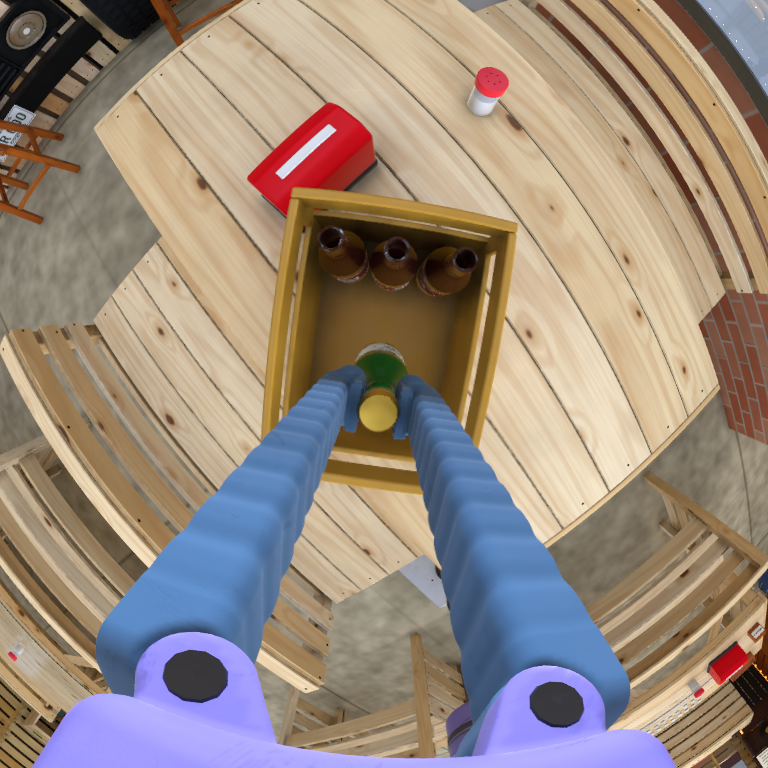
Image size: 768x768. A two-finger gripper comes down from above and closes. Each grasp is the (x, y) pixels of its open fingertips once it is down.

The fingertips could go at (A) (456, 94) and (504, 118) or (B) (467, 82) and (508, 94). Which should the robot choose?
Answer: B

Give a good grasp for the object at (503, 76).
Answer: [[467, 79], [508, 98]]

